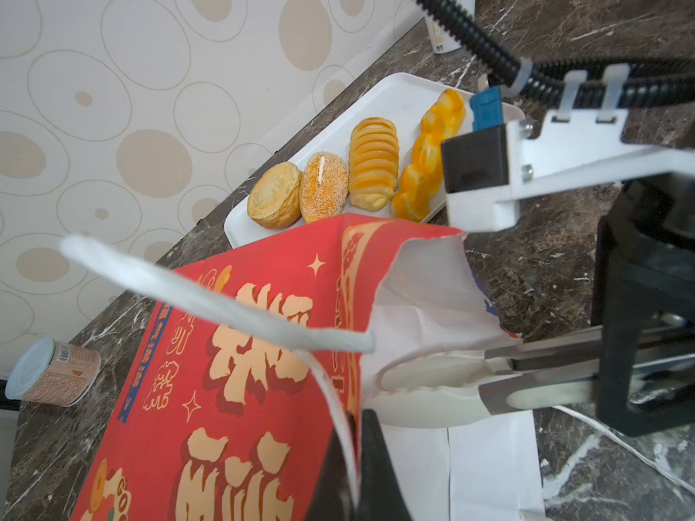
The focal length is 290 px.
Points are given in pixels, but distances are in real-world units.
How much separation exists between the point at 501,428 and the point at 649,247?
163 millimetres

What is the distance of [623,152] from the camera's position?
0.378ft

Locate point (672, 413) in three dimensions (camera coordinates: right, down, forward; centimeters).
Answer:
(13.0, 5.7, 11.3)

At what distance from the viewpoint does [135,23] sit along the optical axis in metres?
0.401

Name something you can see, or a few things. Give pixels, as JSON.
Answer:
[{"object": "white cord handle", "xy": [213, 302]}]

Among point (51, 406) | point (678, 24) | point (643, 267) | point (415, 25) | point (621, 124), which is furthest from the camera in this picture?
point (415, 25)

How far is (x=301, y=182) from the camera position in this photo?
37.3 cm

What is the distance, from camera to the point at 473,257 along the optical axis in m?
0.291

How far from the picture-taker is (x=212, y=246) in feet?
1.571

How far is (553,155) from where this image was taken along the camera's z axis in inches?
4.97

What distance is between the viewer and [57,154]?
0.421 meters

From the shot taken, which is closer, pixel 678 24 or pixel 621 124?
pixel 621 124

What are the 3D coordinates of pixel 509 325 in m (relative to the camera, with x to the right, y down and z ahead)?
(0.140, 0.053, 0.248)

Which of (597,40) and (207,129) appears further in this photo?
(207,129)

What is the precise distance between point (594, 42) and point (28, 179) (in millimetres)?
777

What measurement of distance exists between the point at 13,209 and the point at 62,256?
0.085 m

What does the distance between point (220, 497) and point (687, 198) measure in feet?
0.617

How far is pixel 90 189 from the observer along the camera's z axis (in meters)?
0.460
